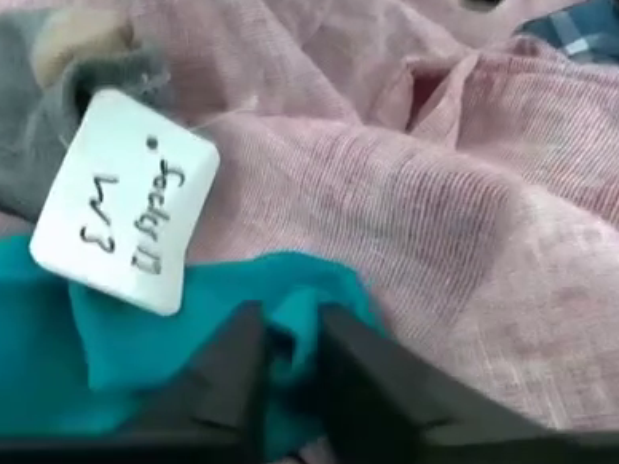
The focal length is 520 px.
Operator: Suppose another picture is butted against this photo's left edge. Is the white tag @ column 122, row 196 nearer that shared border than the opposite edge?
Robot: yes
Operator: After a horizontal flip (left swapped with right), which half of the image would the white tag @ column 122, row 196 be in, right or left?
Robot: right
